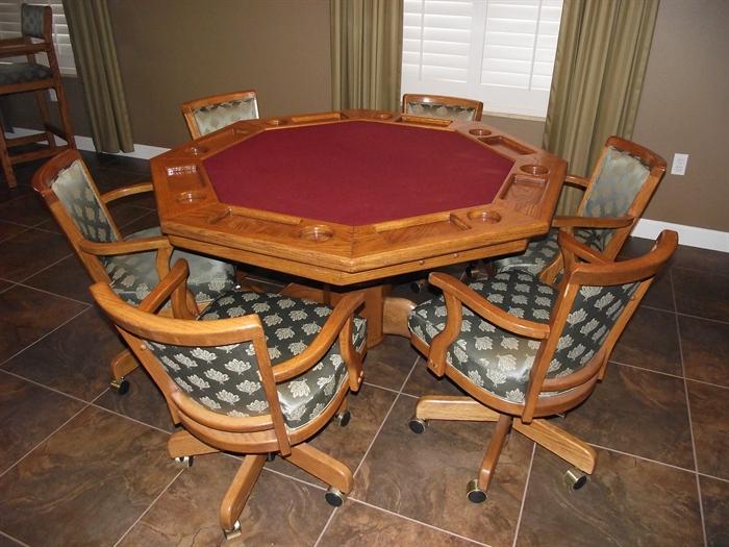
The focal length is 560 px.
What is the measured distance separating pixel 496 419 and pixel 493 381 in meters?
0.40

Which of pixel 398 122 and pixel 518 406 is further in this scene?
pixel 398 122

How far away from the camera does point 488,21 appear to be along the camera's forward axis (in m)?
3.32

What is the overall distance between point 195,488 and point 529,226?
137 centimetres

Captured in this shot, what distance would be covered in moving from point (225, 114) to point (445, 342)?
193 cm

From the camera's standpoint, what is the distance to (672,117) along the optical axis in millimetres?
3125

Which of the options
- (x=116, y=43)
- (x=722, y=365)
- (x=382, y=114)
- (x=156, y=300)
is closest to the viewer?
(x=156, y=300)

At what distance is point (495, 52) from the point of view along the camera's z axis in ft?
11.1

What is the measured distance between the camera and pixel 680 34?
9.63 feet

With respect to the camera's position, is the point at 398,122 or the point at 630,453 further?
the point at 398,122

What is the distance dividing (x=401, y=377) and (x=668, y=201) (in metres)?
2.12

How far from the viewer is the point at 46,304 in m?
2.78

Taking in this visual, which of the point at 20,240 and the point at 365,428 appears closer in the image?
the point at 365,428

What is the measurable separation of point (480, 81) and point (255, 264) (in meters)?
2.38

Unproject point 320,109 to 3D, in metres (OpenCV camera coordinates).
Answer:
(-0.31, -1.14, 3.92)

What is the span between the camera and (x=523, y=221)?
5.66 ft

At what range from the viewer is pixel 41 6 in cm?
402

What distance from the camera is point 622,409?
217cm

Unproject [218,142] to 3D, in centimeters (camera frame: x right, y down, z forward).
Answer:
(-63, -57, 243)

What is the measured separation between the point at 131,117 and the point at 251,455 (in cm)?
375

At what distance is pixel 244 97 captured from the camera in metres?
3.07

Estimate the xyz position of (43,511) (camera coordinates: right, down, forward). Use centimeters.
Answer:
(-101, 75, 178)

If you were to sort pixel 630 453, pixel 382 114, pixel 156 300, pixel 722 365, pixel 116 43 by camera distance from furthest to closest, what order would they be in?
pixel 116 43 > pixel 382 114 > pixel 722 365 > pixel 630 453 > pixel 156 300
